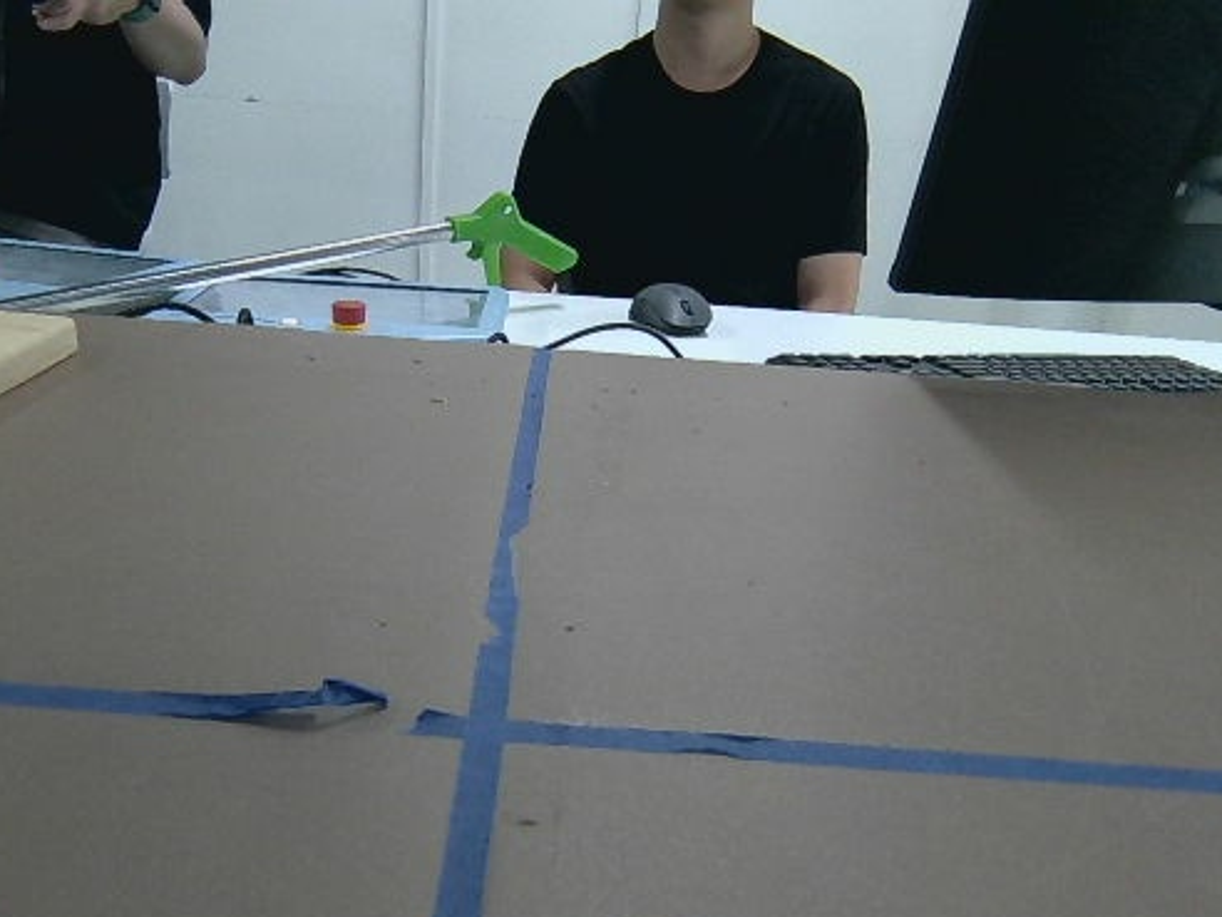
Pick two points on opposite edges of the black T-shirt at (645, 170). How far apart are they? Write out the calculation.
Actual size ≈ 46.7 cm
Edges: (517, 170), (865, 170)
Size in the image = 865 − 517 = 348 px
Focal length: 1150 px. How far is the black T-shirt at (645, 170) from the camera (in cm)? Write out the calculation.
Distance = focal length × actual size ÷ size in the image = 1150 × 46.7 ÷ 348 = 154.3 cm
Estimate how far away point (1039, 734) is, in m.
0.31
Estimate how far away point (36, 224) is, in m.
1.48
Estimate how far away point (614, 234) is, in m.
1.56
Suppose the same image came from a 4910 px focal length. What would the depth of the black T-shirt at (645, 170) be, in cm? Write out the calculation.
Distance = focal length × actual size ÷ size in the image = 4910 × 46.7 ÷ 348 = 658.9 cm
